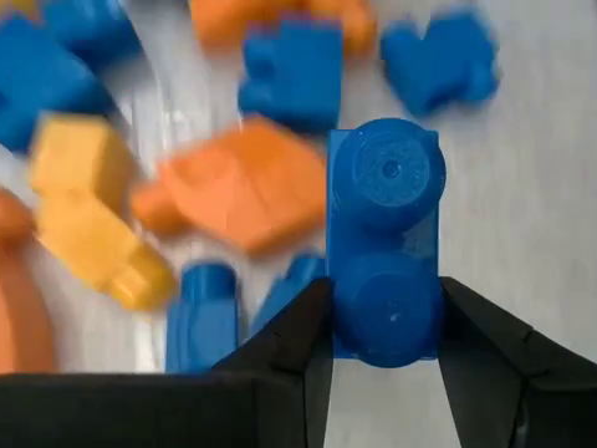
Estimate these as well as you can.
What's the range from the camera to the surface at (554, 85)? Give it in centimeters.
roughly 28.0 cm
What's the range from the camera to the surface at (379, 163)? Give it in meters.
roughly 0.085 m
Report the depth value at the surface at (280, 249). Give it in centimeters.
roughly 22.9 cm
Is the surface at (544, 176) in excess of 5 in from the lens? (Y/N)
Y
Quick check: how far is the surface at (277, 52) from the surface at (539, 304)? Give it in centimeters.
roughly 21.5 cm
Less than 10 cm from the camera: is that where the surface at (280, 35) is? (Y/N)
N
